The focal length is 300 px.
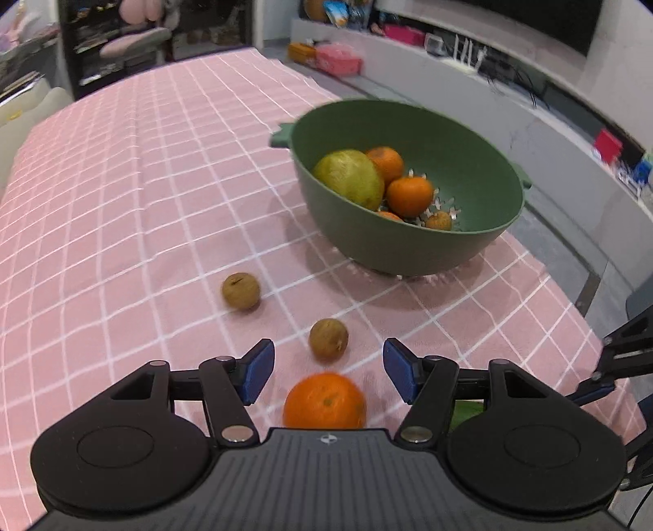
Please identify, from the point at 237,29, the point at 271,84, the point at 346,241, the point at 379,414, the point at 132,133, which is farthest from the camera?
the point at 237,29

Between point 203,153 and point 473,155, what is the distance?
0.31 meters

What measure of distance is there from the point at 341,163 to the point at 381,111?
4.19 inches

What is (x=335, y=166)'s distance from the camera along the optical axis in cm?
23.4

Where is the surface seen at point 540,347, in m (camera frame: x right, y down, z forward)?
(0.187, 0.065, 0.218)

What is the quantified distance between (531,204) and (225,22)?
380.1cm

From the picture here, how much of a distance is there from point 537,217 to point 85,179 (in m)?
1.36

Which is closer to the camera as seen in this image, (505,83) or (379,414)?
(379,414)

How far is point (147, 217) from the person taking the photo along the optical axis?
0.26 meters

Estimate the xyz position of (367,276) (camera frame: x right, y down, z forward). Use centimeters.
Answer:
(3.1, 0.2, 24.5)

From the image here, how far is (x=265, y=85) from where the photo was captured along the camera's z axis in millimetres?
490

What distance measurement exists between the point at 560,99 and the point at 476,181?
1696 mm

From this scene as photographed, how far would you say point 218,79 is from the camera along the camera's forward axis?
515mm

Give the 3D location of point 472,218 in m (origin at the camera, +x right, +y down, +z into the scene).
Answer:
(0.140, -0.054, 0.273)

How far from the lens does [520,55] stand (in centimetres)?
102.9

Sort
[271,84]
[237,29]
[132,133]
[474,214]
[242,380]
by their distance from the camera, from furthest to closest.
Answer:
[237,29]
[271,84]
[132,133]
[474,214]
[242,380]

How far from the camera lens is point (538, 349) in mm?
216

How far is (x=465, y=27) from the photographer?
1.18 metres

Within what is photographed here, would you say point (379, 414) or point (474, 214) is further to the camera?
point (474, 214)

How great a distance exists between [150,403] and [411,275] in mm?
197

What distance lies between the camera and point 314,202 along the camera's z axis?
20.5 centimetres

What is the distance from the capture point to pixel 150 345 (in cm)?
19.0

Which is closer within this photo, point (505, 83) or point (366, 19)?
point (505, 83)
